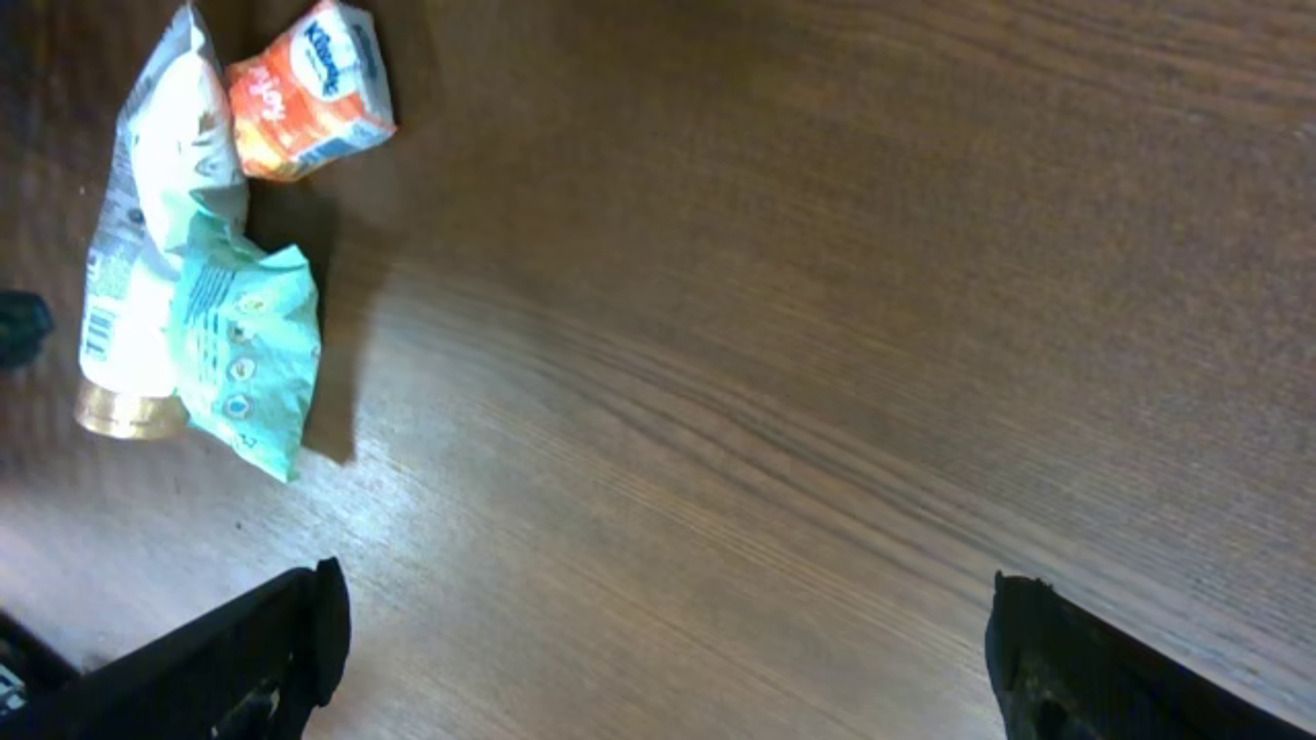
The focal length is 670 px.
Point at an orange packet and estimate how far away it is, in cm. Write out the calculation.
Pixel: (309, 91)
Edge pixels: (232, 108), (384, 72)
Size in the image = sqrt((384 - 232)^2 + (108 - 72)^2) = 156 px
Actual size ≈ 7.0 cm
Depth = focal length * actual size / size in the image = 670 * 7.0 / 156 = 30.1 cm
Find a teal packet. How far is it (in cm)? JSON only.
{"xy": [243, 331], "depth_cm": 29.4}
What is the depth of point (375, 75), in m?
0.283
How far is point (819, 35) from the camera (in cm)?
23.1
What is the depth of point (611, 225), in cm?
26.6
